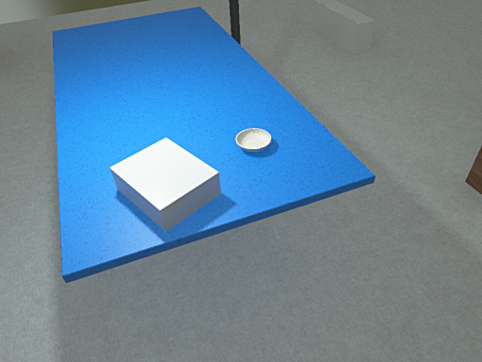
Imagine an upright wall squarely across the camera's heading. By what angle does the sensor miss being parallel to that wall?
42°

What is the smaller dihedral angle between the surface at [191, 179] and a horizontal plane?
0°

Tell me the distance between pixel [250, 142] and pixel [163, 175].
337 millimeters

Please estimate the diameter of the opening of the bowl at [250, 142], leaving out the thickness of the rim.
105 millimeters

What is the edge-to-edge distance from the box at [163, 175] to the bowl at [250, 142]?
163 millimeters

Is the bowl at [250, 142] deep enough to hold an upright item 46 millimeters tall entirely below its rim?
no

